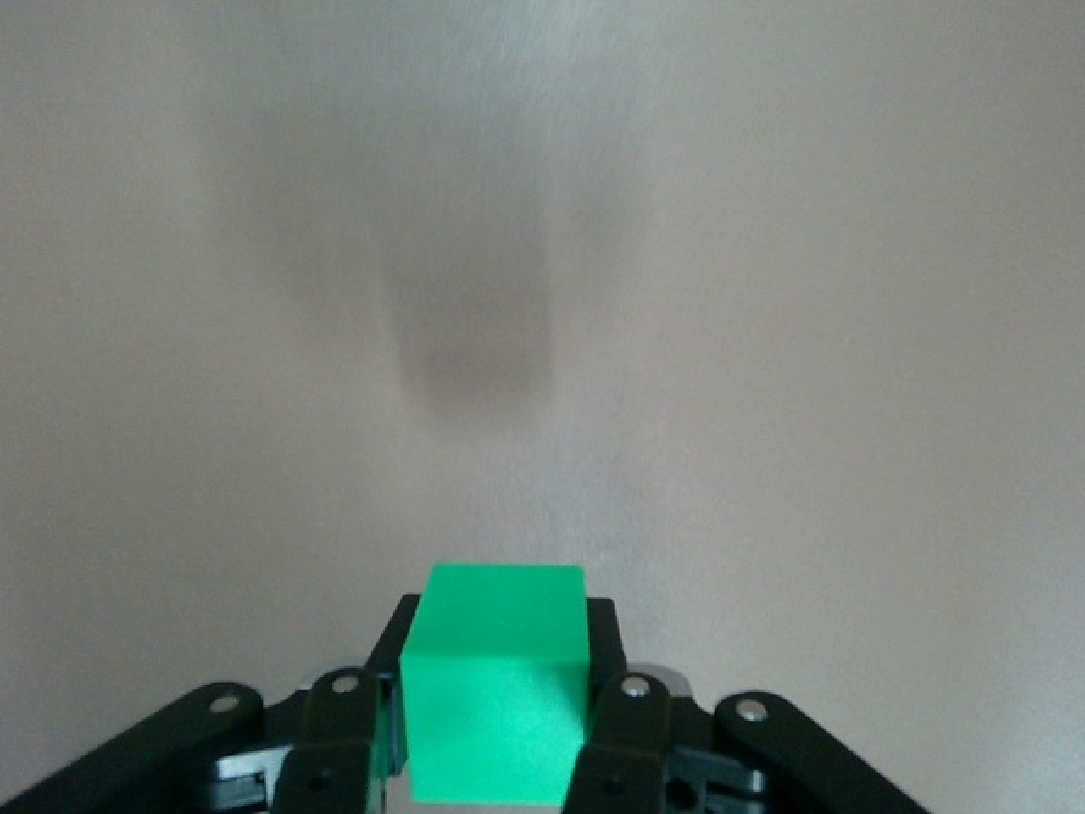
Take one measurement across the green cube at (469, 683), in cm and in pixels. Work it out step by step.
Actual size ≈ 3.2 cm
Opposite edges: (402, 683), (587, 683)
Size in pixels = 587 - 402 = 185 px
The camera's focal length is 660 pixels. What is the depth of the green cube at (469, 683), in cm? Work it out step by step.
Distance = focal length × actual size / size in pixels = 660 × 3.2 / 185 = 11.4 cm
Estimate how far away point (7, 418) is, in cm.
23.2
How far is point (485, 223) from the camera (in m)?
0.220
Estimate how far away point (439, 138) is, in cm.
21.3
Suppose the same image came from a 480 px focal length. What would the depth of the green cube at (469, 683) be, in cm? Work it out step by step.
Distance = focal length × actual size / size in pixels = 480 × 3.2 / 185 = 8.3 cm
